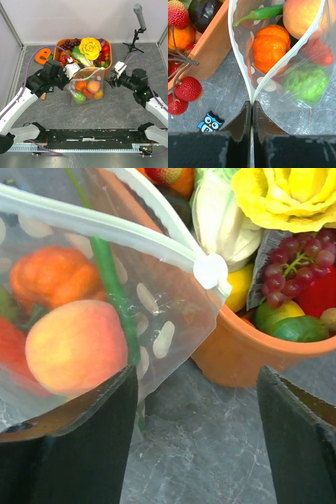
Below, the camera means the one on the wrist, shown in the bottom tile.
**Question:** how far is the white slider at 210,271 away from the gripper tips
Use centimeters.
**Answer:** 4.9 centimetres

